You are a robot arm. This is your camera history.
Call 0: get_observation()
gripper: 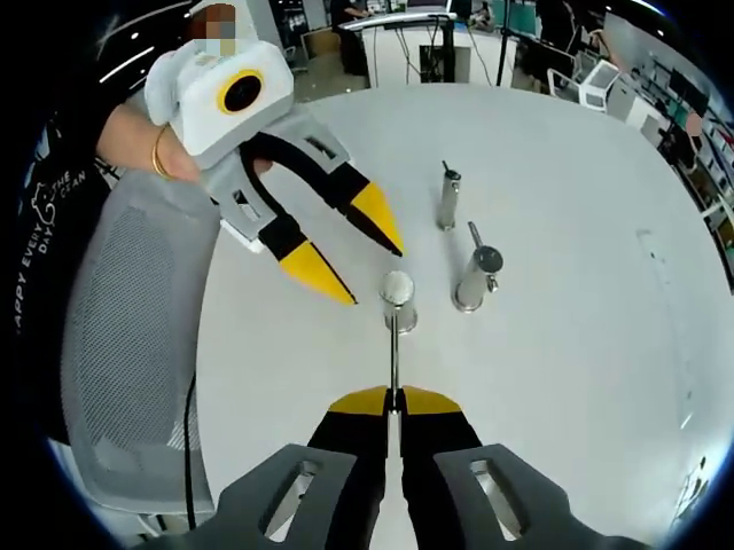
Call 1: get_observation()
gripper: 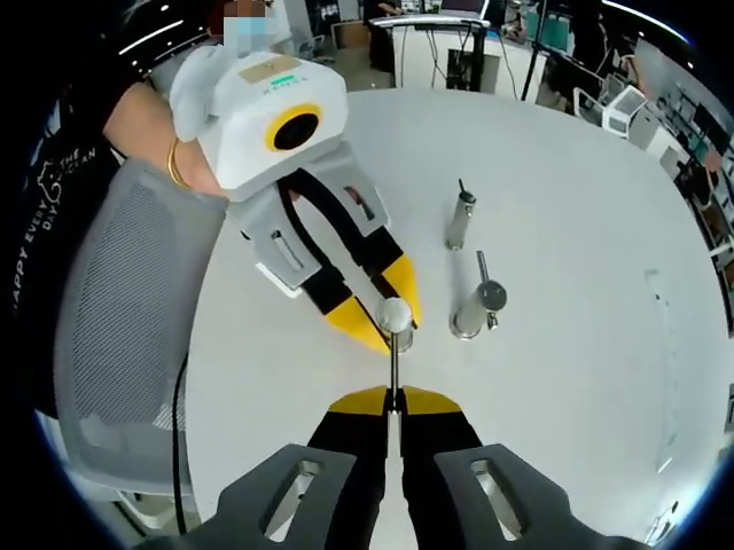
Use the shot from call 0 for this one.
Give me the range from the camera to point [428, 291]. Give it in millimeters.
~197 mm

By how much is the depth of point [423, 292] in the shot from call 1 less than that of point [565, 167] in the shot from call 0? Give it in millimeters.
49 mm

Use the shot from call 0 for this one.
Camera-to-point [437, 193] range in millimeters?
~243 mm

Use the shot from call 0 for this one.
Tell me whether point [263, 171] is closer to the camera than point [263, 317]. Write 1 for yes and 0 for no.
1

